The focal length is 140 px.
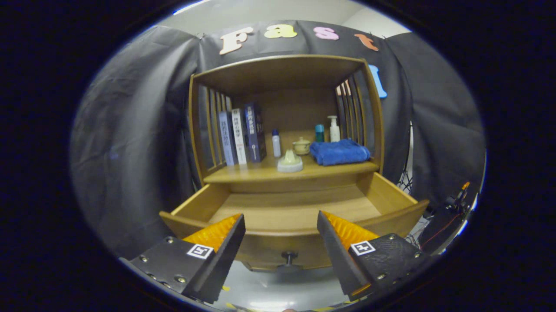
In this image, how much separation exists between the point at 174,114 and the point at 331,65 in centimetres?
79.9

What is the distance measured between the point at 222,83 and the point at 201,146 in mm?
284

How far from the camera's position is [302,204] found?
403 millimetres

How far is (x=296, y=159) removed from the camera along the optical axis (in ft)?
1.31

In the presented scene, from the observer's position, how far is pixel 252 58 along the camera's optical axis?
0.63 m

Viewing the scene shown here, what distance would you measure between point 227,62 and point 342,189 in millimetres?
1035

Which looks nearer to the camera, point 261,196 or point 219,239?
point 219,239

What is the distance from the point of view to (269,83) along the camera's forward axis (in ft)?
1.67

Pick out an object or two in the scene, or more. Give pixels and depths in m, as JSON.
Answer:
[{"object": "knob", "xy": [288, 257], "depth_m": 0.178}, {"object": "folded blue towel", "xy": [339, 151], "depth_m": 0.396}, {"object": "countertop", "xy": [243, 175], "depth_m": 0.396}, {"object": "small lidded pot", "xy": [301, 146], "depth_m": 0.575}, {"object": "wooden cabinet", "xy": [284, 129], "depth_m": 0.674}]

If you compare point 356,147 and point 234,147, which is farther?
point 234,147

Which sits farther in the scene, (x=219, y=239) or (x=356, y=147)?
(x=356, y=147)

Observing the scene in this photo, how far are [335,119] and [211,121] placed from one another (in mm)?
501

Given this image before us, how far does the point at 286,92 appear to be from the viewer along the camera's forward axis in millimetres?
628

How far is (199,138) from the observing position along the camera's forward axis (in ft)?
1.24

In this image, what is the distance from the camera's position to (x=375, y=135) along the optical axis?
345 millimetres

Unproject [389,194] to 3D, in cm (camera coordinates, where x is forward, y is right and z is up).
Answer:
(26.4, 26.3, -9.1)

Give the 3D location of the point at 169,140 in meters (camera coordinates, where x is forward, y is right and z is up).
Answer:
(0.566, -0.591, 0.131)

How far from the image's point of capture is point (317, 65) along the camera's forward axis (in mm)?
344
